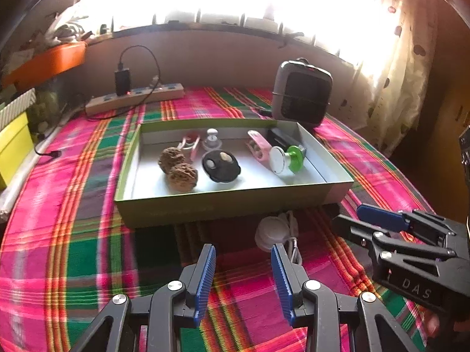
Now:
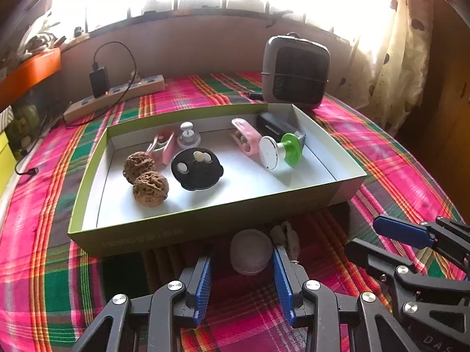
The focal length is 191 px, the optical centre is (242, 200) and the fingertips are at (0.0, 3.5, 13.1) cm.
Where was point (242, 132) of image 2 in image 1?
[257, 142]
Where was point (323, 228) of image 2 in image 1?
[317, 220]
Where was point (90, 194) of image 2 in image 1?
[128, 175]
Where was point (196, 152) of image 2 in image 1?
[222, 153]
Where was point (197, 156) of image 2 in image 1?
[223, 156]
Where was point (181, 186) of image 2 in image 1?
[209, 177]
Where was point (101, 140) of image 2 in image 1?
[136, 133]
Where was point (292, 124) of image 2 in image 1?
[296, 139]
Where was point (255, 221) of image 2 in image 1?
[266, 208]
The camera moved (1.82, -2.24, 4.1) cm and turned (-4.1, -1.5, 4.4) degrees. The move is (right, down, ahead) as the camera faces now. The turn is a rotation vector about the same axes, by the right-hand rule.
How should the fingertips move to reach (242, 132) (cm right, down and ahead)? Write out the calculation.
Match in image 1: (257, 142)
Lens distortion: small
With the camera's turn undone = (257, 142) rotated by (4.1, 1.5, -4.4) degrees = (257, 125)
Parallax in x = 257 - 242 = 15 px
Pixels from centre = 257 - 242 = 15 px
Depth = (focal length * move right - pixels from centre * move ahead) / parallax = (191 * 1.82 - 15 * 4.1) / 15 = (347.62 - 61.5) / 15 = 286.12 / 15 = 19.1 cm
Right of the camera ~ 0.0 cm
Down from the camera ~ -7.1 cm
Offset = (right, down, depth) - fingertips = (0.0, -7.1, 19.1) - (0.0, 3.5, 13.1) = (0.0, -10.6, 6.0) cm
Between the fingers? no
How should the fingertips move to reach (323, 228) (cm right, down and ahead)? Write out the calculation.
Match in image 1: (317, 220)
Lens distortion: small
With the camera's turn undone = (317, 220) rotated by (4.1, 1.5, -4.4) degrees = (323, 200)
Parallax in y = 200 - 228 = -28 px
Pixels from centre = 200 - 200 = 0 px
Depth = (focal length * move down - pixels from centre * move ahead) / parallax = (191 * (-2.24) - 0 * 4.1) / (-28) = (-427.84 - 0) / (-28) = -427.84 / (-28) = 15.3 cm
Right of the camera ~ 6.9 cm
Down from the camera ~ 2.4 cm
Offset = (right, down, depth) - fingertips = (6.9, 2.4, 15.3) - (0.0, 3.5, 13.1) = (6.9, -1.1, 2.2) cm
Between the fingers? no
